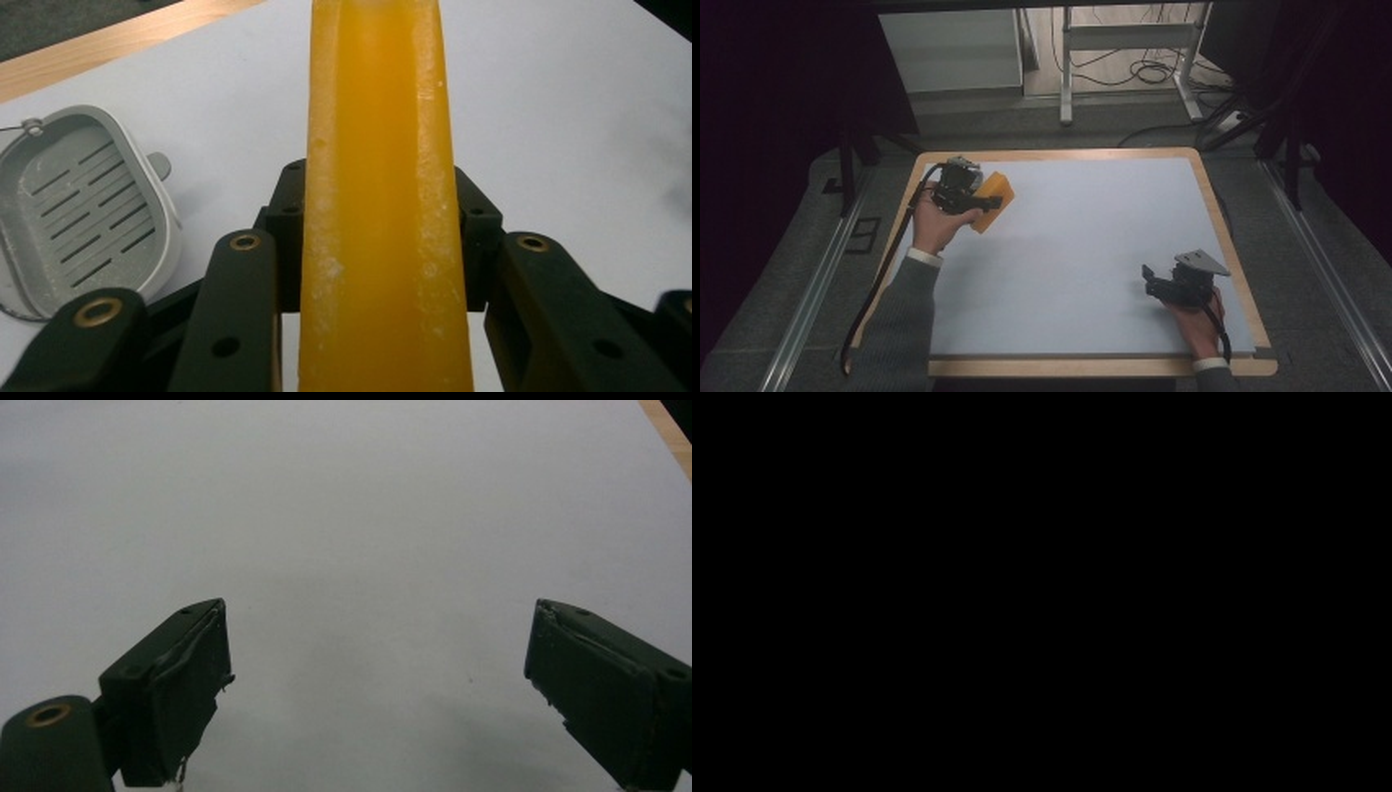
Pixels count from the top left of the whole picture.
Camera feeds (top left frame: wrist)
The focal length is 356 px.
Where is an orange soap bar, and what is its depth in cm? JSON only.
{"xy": [379, 212], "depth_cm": 7.4}
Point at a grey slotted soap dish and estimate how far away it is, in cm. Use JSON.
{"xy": [77, 216], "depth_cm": 20.3}
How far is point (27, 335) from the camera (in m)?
0.20
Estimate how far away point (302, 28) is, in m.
0.33
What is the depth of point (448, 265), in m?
0.07
